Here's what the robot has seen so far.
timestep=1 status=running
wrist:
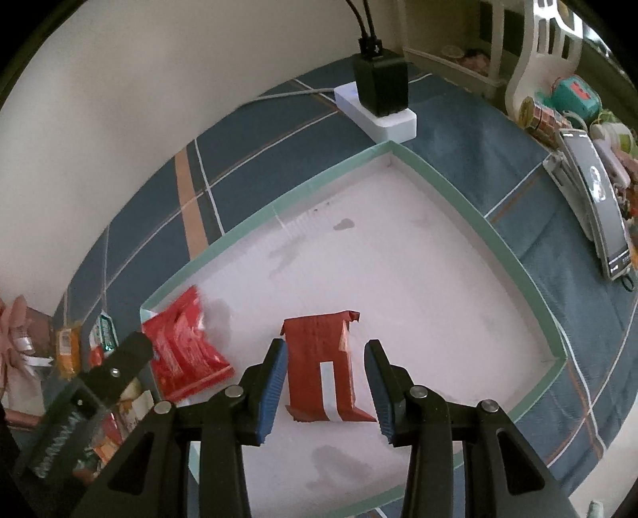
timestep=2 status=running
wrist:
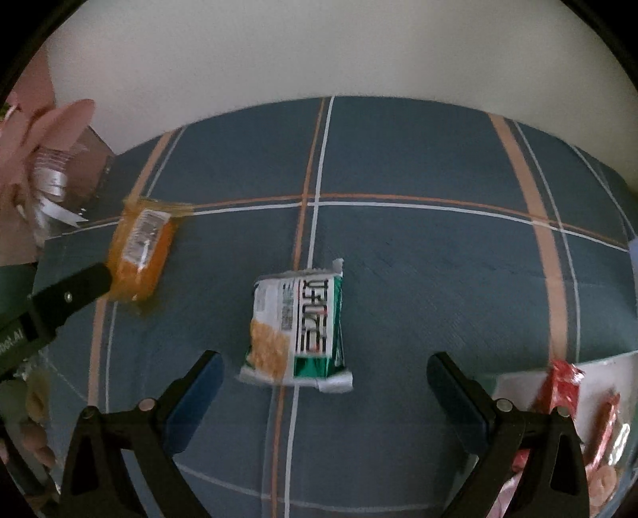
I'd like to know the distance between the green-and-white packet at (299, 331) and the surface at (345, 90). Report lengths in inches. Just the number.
10.4
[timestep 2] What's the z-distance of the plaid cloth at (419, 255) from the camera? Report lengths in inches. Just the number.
6.2
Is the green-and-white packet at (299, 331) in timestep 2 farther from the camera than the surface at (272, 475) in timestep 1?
no
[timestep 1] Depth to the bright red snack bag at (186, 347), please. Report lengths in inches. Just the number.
6.5
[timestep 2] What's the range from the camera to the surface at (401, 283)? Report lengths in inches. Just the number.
6.0
